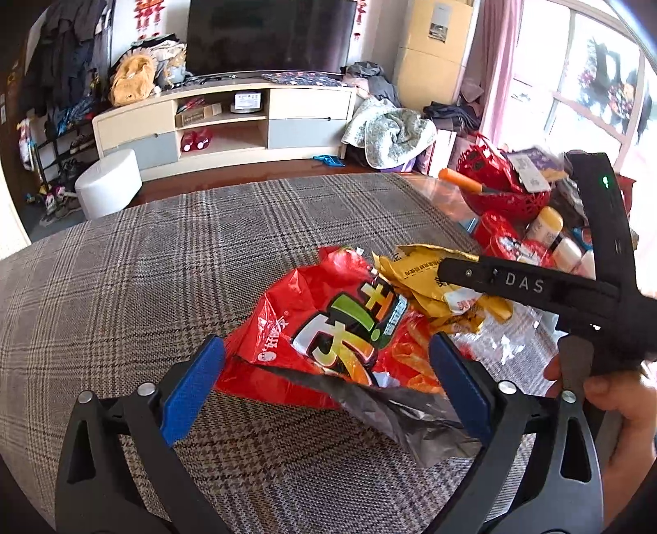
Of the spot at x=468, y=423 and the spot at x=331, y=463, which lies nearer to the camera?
The spot at x=468, y=423.

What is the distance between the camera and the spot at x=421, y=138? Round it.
Approximately 132 cm.

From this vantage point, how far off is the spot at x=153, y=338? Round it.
Approximately 19 cm.

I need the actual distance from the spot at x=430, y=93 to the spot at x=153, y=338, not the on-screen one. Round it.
Approximately 191 cm.

